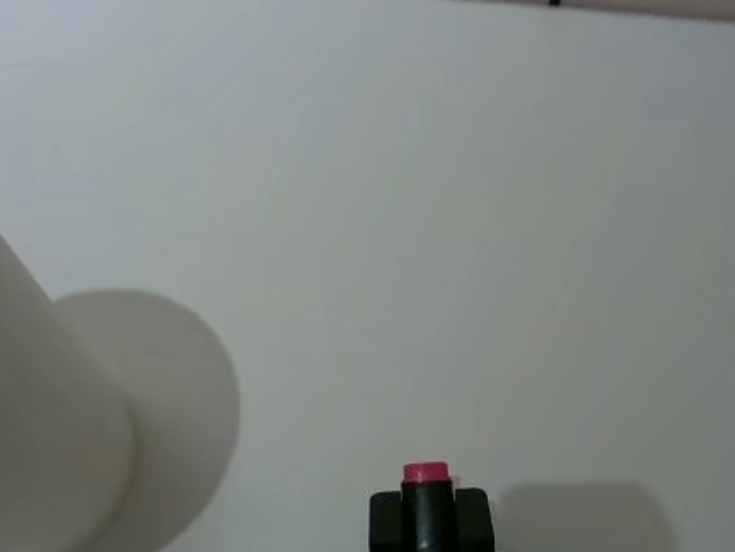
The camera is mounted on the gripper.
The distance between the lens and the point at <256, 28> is 11.6 inches.
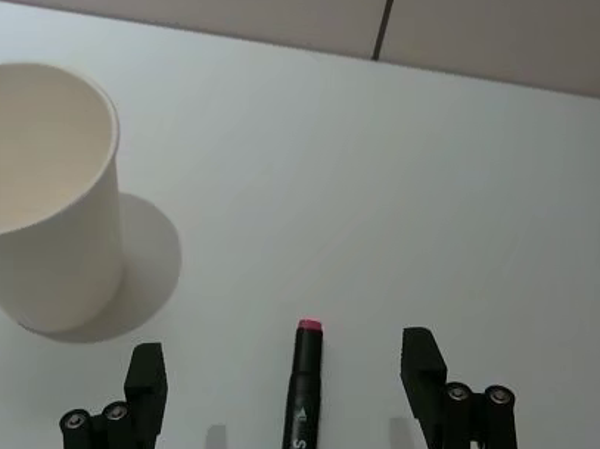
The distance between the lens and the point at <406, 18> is 15.5 inches.
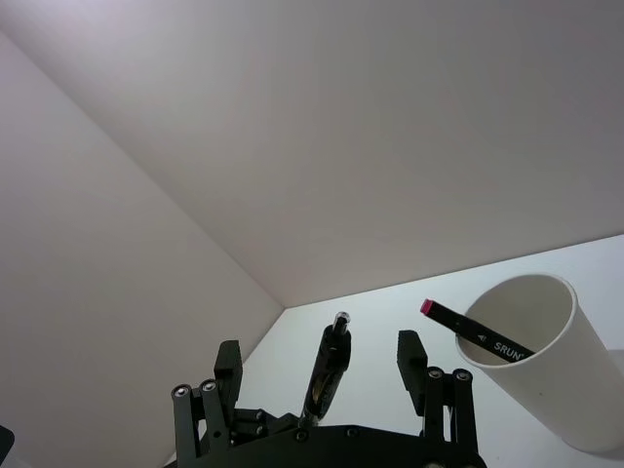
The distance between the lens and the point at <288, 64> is 19.8 inches.
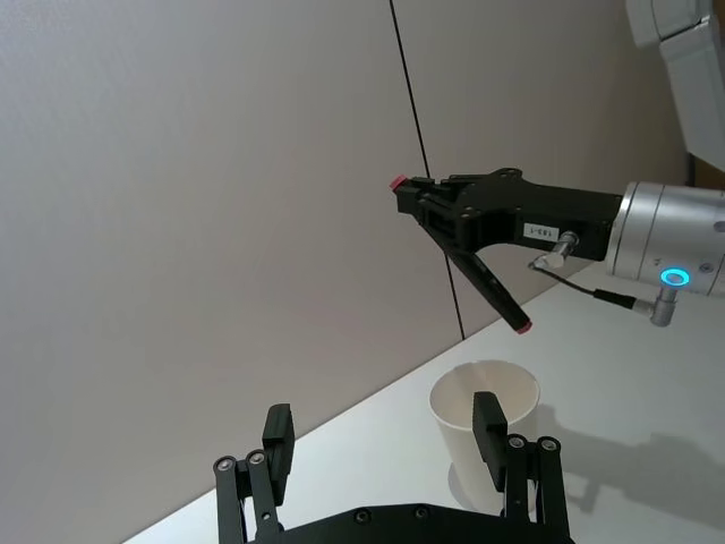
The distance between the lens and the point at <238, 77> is 17.1 inches.
